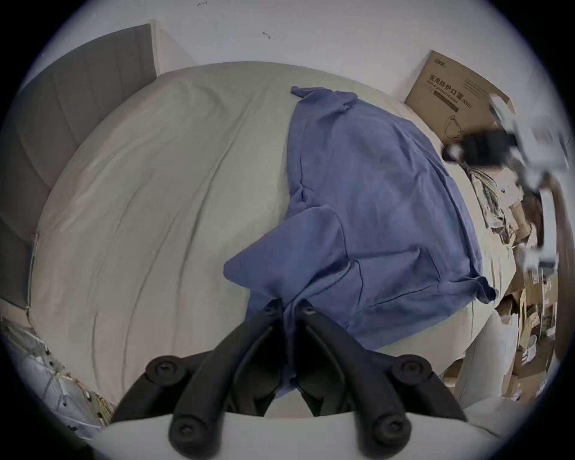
Camera distance of the shirt at pixel (373, 187)?
A. 477 millimeters
B. 1025 millimeters
C. 222 millimeters
=> C
Which is at less depth: the spot at (223, 272) or the spot at (314, 105)?
A. the spot at (314, 105)
B. the spot at (223, 272)
=> B
How much is the distance from the shirt at pixel (373, 187) to the spot at (314, 105)?
A. 57 millimeters
B. 91 millimeters
C. 234 millimeters
D. 146 millimeters
=> C
Does the spot at (398, 129) appear closer to the camera than the spot at (342, 302) in this picture?
A. Yes
B. No
=> B
camera to the spot at (390, 148) distance pls
A. 291 millimeters
B. 170 millimeters
=> A
